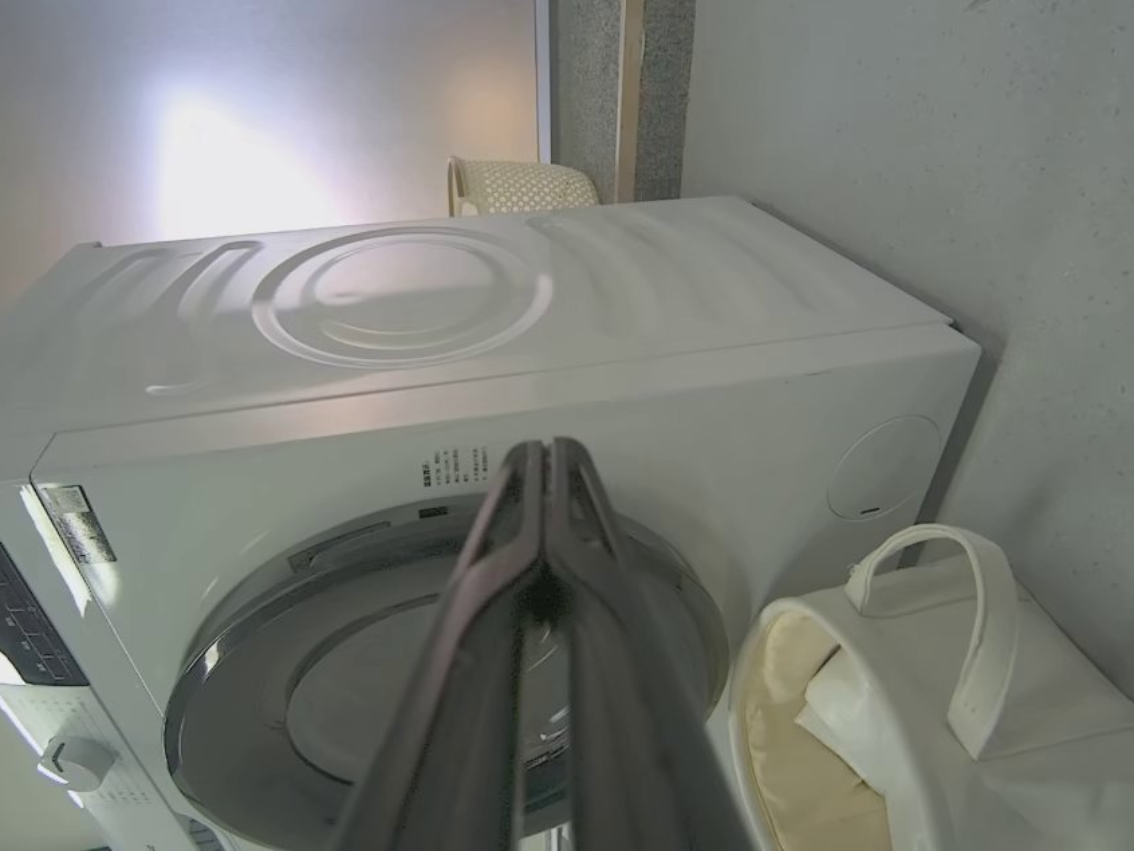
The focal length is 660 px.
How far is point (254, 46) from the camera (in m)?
1.180
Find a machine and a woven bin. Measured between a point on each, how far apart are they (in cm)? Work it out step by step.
Machine: at (633, 329), depth ≈ 56.2 cm
Woven bin: at (512, 184), depth ≈ 113.5 cm
Gap in the image plane ≈ 31.0 cm
Depth gap = 113.5 - 56.2 = 57.3 cm
Total distance = √(gap in the image plane² + depth gap²) = √(31.0² + 57.3²) = 65.1 cm
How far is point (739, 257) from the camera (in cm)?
70.4
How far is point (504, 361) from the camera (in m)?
0.510
